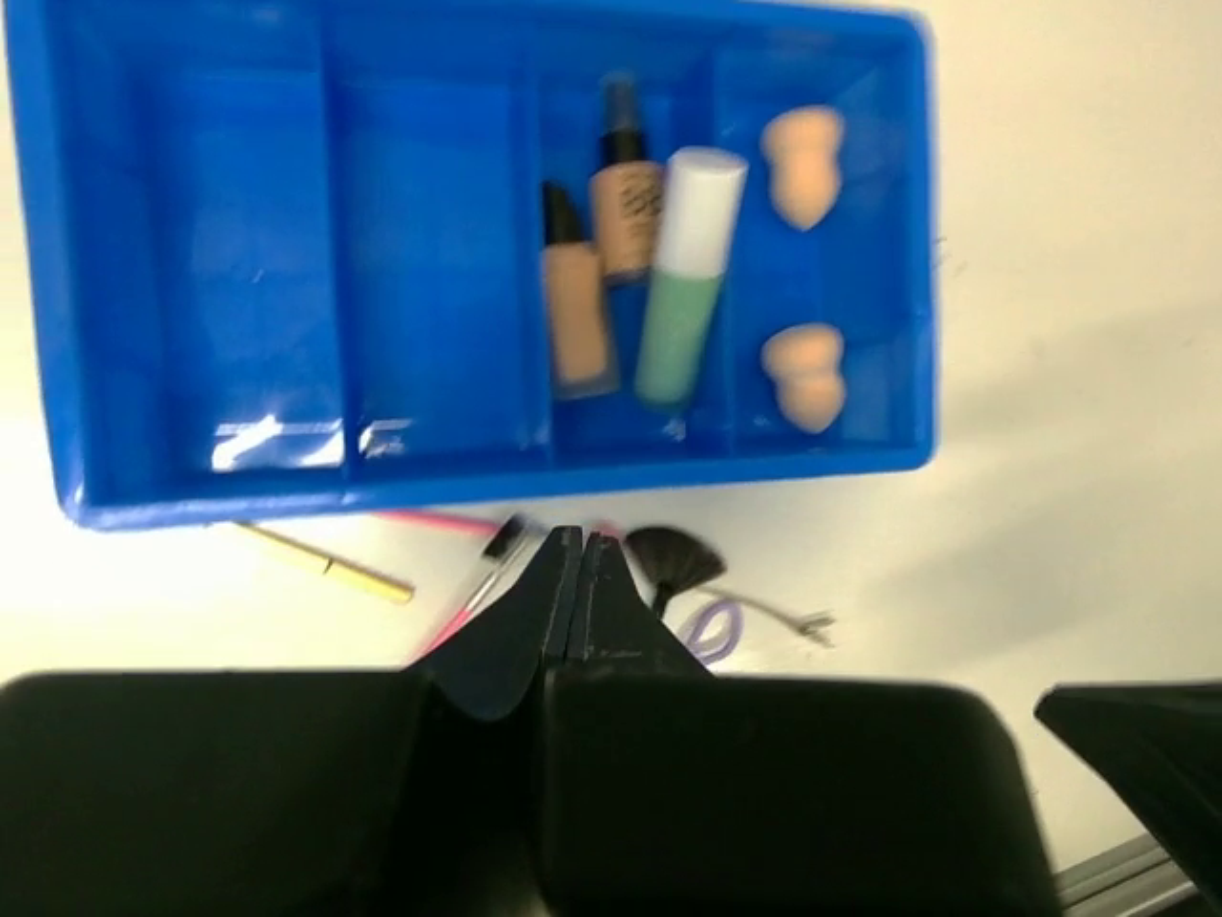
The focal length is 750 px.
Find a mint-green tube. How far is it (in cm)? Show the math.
Pixel: (684, 287)
Edges: (659, 406), (711, 150)
Apparent size = √((711 − 659)² + (406 − 150)²) = 261 px
Physical size ≈ 11.7 cm
Distance = focal length × physical size / apparent size = 750 × 11.7 / 261 = 33.6 cm
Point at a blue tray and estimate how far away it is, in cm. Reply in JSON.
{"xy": [249, 230], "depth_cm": 33.0}
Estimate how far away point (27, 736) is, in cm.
3.2
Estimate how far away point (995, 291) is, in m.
0.439
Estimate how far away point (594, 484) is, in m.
0.295
